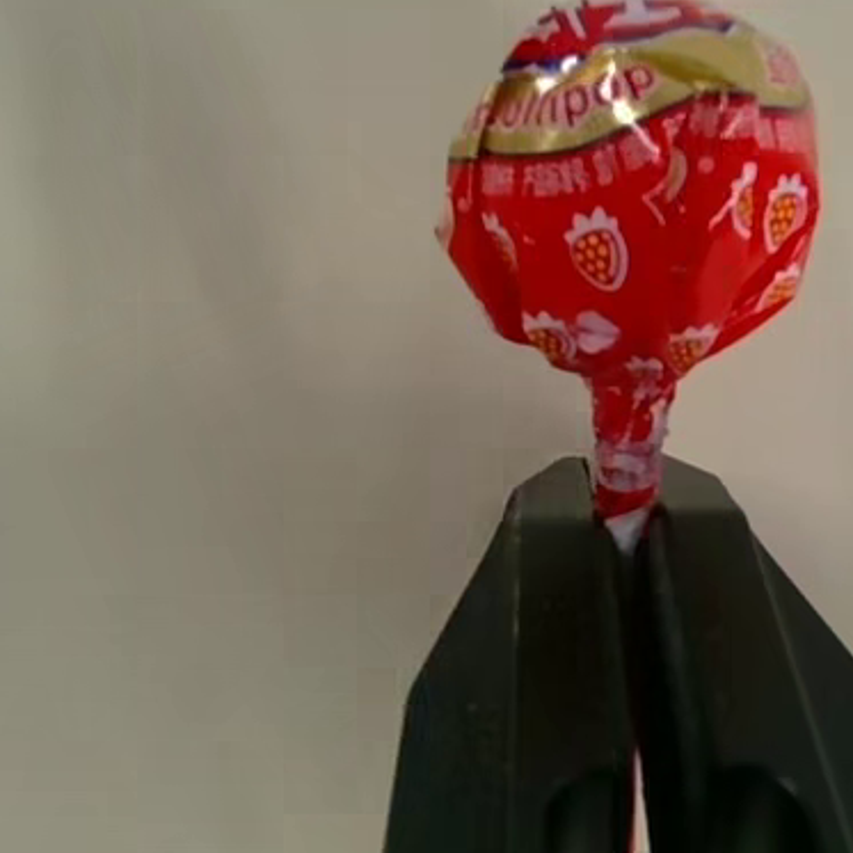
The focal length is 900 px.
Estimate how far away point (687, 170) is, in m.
0.066
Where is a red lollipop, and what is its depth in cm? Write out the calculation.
Location: (634, 184)
Opposite edges: (467, 125), (758, 327)
Size in the image = √((758 − 467)² + (327 − 125)²) = 354 px
Real size ≈ 2.8 cm
Distance = focal length × real size / size in the image = 900 × 2.8 / 354 = 7.1 cm
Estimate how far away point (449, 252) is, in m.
0.074
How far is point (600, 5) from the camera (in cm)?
7.2
